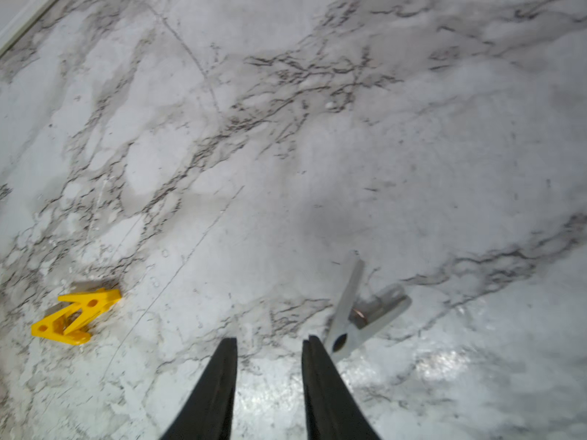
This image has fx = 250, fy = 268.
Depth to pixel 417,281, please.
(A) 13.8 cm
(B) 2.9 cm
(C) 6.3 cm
A
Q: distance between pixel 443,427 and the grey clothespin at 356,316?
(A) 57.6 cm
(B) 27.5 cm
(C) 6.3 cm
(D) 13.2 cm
C
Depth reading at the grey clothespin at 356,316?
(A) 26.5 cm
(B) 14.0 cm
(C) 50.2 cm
B
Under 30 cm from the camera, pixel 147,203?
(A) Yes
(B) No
A
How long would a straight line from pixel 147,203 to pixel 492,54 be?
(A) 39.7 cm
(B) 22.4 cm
B
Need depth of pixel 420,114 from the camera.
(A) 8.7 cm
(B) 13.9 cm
B
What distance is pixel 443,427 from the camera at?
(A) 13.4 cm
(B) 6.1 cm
A
